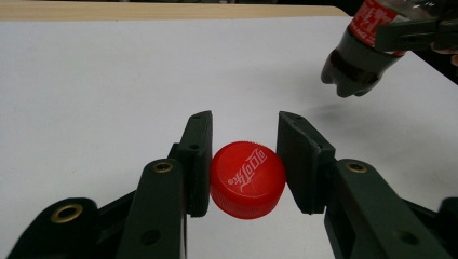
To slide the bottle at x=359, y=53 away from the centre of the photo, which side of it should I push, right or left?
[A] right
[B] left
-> [B] left
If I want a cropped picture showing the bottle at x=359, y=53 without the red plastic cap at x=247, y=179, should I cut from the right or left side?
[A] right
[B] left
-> [B] left
